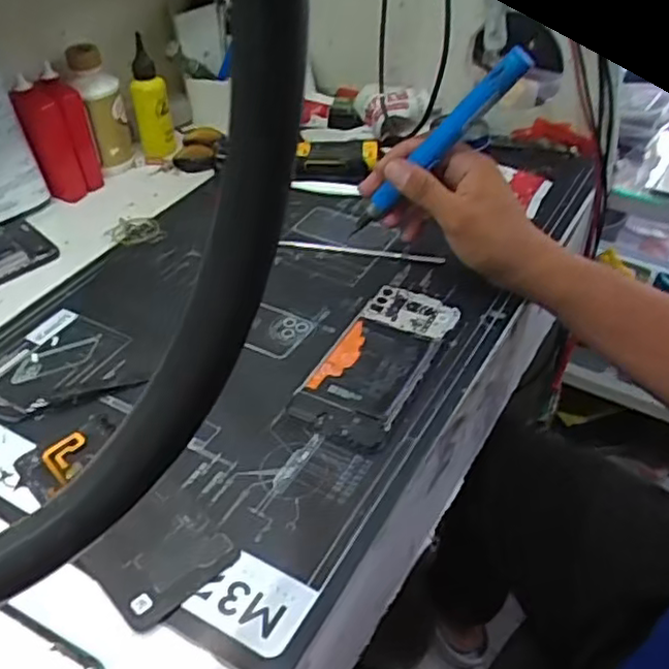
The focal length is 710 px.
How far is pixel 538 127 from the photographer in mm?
729

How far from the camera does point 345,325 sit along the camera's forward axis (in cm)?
54.9

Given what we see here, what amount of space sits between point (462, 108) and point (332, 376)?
0.21 m

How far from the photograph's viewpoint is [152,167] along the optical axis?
2.393 feet

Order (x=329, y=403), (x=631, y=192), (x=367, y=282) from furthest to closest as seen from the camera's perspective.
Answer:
(x=631, y=192) > (x=367, y=282) > (x=329, y=403)

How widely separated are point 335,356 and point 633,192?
720mm

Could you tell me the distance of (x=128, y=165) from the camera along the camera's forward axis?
0.73 meters

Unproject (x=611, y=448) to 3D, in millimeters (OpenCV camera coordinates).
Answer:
(502, 206, 1280)

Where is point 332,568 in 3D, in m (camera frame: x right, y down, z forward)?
(-0.001, 0.129, 0.389)

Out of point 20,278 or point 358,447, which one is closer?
point 358,447

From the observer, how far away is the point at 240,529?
41.0cm

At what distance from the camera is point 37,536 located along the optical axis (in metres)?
0.18

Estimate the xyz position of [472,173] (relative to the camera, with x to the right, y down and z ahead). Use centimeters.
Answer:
(10.2, -11.9, 52.3)

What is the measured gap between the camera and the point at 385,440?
451 millimetres

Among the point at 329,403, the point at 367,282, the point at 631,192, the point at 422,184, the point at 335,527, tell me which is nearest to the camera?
the point at 335,527

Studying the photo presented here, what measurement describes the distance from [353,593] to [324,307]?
0.23 metres

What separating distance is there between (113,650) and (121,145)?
509 mm

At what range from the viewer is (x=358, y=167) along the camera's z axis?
27.44 inches

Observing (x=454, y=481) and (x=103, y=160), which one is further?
(x=103, y=160)

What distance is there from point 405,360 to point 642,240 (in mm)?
1624

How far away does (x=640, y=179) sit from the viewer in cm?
100.9

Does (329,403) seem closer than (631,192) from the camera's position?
Yes

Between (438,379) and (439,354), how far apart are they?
2.2 cm
